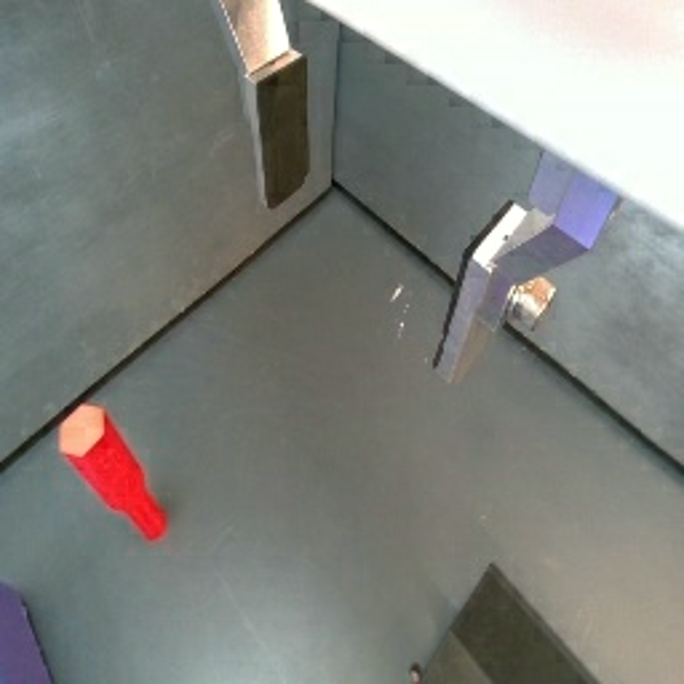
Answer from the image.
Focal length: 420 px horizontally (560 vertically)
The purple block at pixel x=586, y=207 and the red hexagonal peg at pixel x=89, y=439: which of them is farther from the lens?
The red hexagonal peg.
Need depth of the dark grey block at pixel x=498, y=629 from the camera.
Roughly 22.4 cm.
